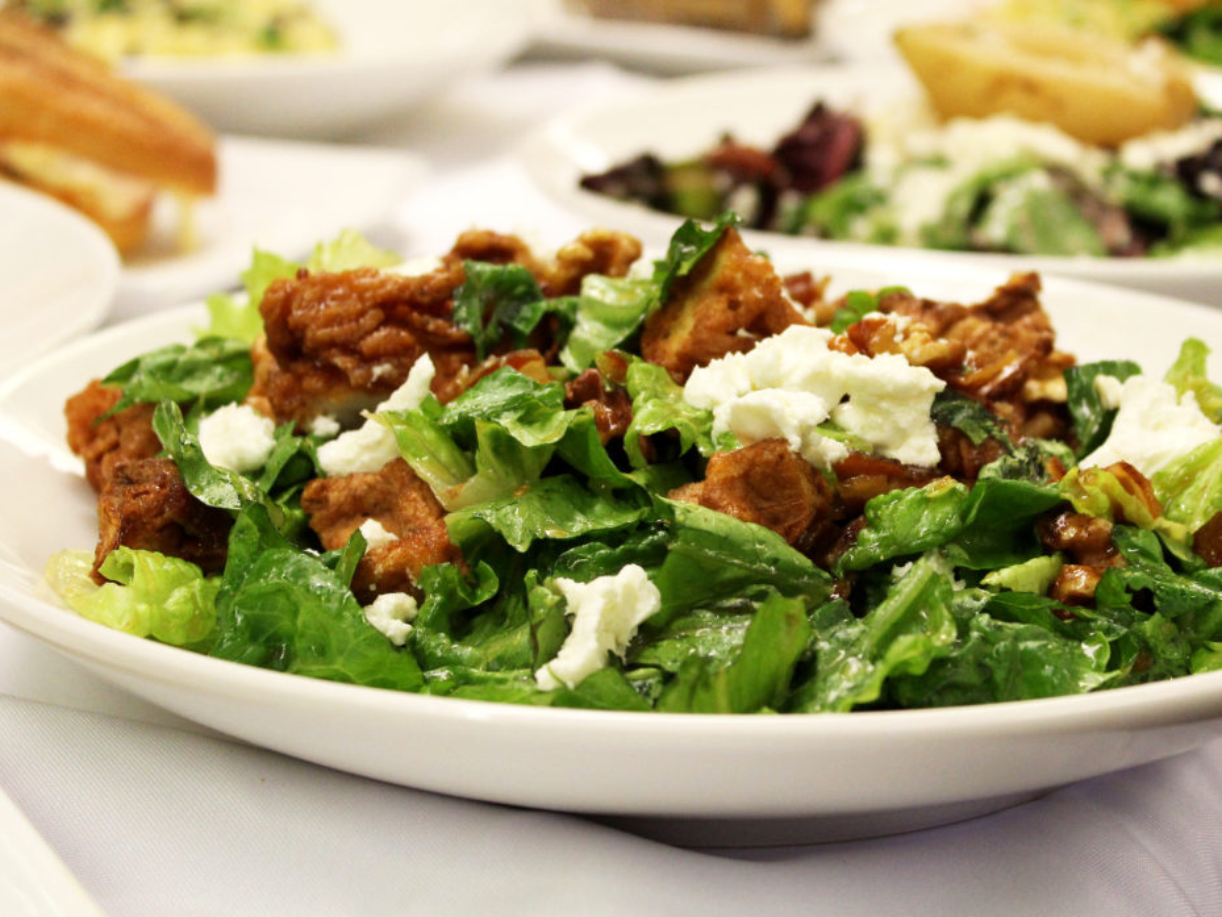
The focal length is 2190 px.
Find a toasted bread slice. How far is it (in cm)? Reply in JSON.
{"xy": [1049, 78], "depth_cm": 63.9}
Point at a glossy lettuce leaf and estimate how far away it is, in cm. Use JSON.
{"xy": [141, 594], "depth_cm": 34.9}
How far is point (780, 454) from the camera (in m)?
0.35
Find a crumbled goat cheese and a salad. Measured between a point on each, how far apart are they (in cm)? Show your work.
Crumbled goat cheese: at (821, 395), depth ≈ 36.0 cm
Salad: at (701, 491), depth ≈ 35.3 cm
Gap across the image ≈ 2.5 cm
Depth gap = 36.0 - 35.3 = 0.7 cm
Total distance = sqrt(gap across the image^2 + depth gap^2) = sqrt(2.5^2 + 0.7^2) = 2.6 cm
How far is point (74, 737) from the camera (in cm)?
34.9
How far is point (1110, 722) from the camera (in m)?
0.30
